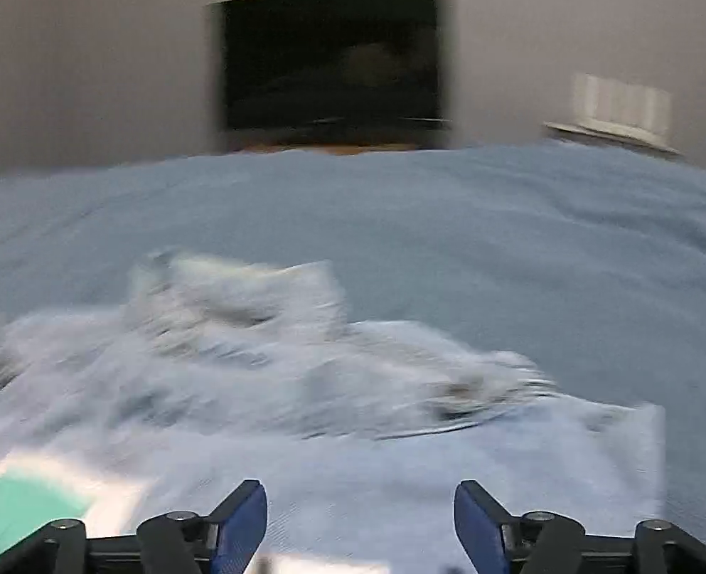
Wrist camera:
Q1. Find the distance between the spot at pixel (665,536) and the camera. (Unit: m) Reply in plain English.
A1. In camera coordinates, the spot at pixel (665,536) has a depth of 0.07 m.

Q2. which is deeper the spot at pixel (557,67) or the spot at pixel (151,80)
Reply in plain English.
A2. When the spot at pixel (557,67) and the spot at pixel (151,80) are compared by camera distance, the farther is the spot at pixel (151,80).

Q3. How far is it from the spot at pixel (151,80) over to the spot at pixel (699,50)? (Unit: m) Reply in plain English.
A3. Taking depth into account, the spot at pixel (151,80) and the spot at pixel (699,50) are 2.15 m apart.

Q4. Which one is more distant from the lens: the spot at pixel (60,146) or the spot at pixel (482,40)? Reply in plain English.
A4. From the camera's viewpoint, the farther of the spot at pixel (60,146) and the spot at pixel (482,40) is the spot at pixel (60,146).

